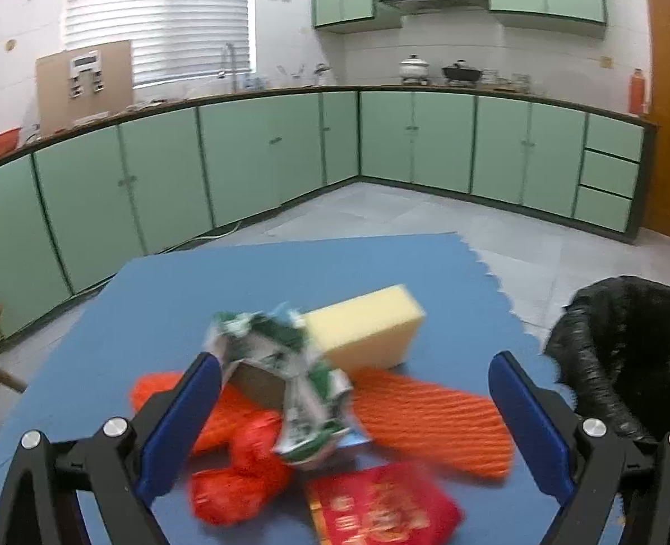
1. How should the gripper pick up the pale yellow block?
Grip it gently by opposite sides.
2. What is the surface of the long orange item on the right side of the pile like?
It has a ribbed texture with rows of lines running along it.
3. What margin of depth does the surface at (541, 23) have over the table at (253, 278)? (Unit: inches)
44.0 inches
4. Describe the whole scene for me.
A two-fingered gripper is held over a blue surface with a small pile of items on it, including a crumpled green and white wrapper, a pale yellow block, orange ribbed material and red packaging. A bin lined with a black bag stands to the right. Behind is a kitchen with green cabinets, a dark-edged counter and a window with blinds.
